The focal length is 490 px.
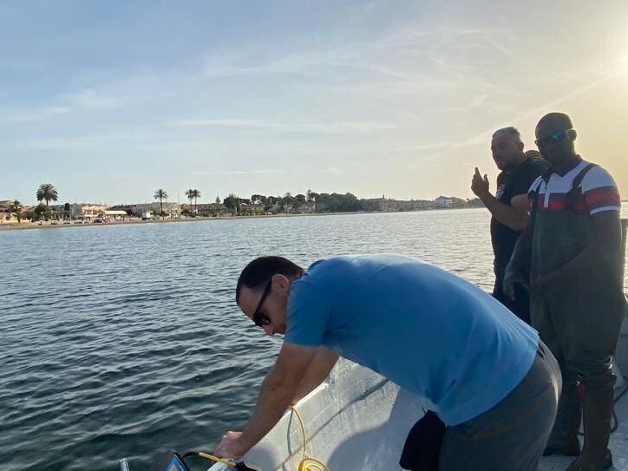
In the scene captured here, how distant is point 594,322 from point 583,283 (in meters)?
0.26

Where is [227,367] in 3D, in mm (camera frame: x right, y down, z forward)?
(-1526, 2348, 8736)

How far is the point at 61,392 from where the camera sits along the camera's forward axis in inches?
315

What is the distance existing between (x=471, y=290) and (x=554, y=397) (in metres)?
0.48

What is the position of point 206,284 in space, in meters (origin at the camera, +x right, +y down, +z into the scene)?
(-4.25, 1.93, 19.47)

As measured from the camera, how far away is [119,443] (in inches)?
239

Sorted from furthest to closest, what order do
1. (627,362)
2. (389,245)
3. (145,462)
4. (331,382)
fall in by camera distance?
(389,245)
(145,462)
(627,362)
(331,382)

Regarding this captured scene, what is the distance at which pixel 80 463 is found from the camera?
5677mm

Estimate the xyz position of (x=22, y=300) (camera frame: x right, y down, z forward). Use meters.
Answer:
(-10.13, 2.28, 17.44)

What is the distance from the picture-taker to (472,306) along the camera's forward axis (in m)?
1.62

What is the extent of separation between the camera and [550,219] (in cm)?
317

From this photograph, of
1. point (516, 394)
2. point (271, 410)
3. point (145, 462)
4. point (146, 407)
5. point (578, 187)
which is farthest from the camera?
point (146, 407)

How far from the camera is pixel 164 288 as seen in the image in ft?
61.4

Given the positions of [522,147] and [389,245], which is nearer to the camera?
[522,147]

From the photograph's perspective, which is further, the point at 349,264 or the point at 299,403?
the point at 299,403

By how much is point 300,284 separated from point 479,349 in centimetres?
63

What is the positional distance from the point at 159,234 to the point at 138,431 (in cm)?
7479

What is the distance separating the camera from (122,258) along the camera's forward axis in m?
33.6

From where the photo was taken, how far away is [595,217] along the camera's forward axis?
113 inches

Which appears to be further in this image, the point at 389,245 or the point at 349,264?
the point at 389,245

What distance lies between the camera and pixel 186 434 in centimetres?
618

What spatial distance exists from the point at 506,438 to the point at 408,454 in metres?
0.42

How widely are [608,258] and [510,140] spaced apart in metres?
1.60
